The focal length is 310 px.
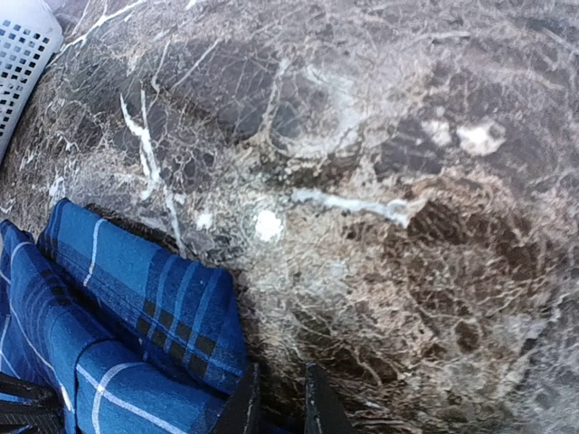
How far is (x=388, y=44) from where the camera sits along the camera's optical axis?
102 mm

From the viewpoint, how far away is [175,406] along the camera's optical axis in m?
0.086

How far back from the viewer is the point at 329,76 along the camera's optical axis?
0.364 ft

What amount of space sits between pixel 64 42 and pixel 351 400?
0.404m

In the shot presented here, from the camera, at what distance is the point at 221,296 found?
10.6 cm

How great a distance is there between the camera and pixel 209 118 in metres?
0.133

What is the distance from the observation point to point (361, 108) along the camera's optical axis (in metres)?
0.104

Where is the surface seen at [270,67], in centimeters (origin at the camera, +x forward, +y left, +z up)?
(12.3, 0.5, 6.5)

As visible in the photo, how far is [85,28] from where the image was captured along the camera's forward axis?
0.751ft

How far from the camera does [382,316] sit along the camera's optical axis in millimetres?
93

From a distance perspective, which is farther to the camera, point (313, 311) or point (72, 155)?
point (72, 155)

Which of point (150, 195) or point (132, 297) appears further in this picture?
point (150, 195)

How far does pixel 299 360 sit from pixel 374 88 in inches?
4.00

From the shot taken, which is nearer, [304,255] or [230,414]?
[230,414]

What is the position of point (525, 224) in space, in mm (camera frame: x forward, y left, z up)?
(77, -76, -2)

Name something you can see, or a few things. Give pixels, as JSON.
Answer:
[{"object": "white basket", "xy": [23, 54]}]

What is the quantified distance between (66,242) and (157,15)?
15.9cm

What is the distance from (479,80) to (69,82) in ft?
0.989
